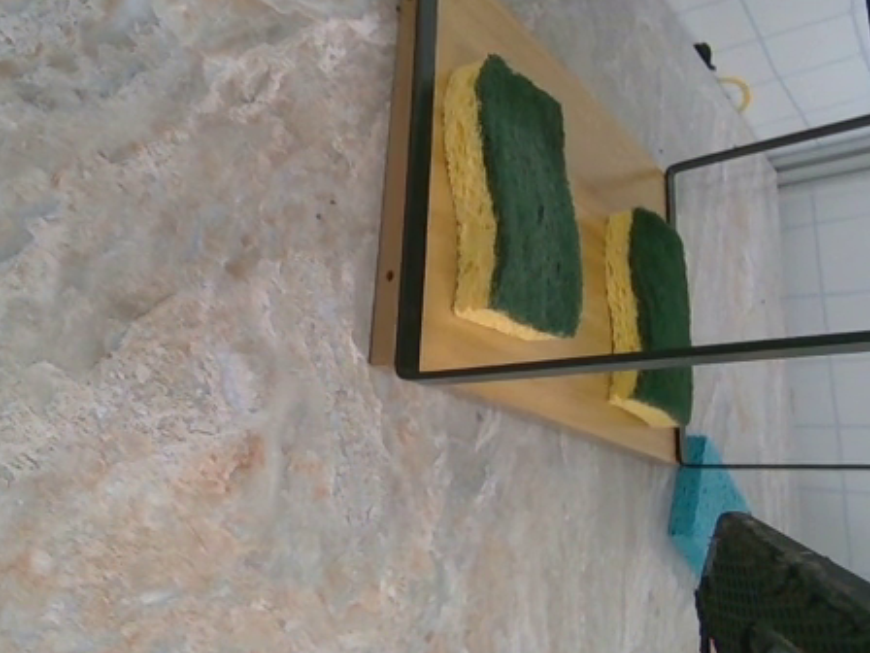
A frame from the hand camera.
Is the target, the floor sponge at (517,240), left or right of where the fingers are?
right
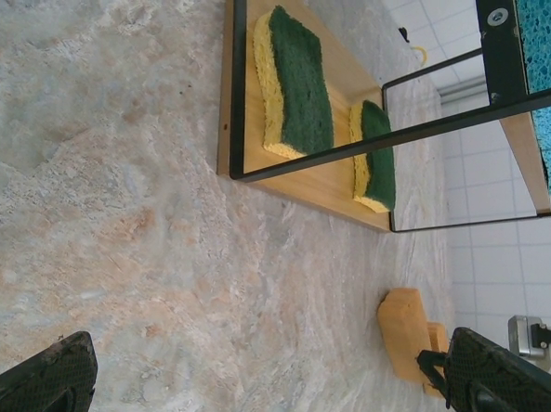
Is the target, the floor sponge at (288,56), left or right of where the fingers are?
right
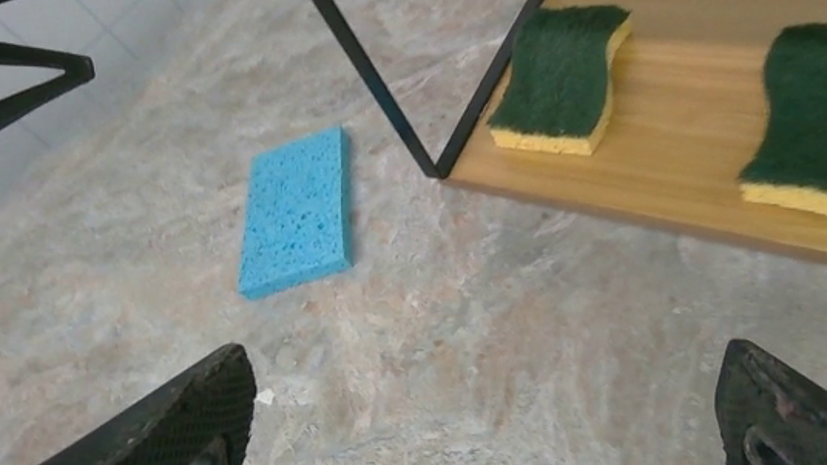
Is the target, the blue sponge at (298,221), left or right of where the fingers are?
left
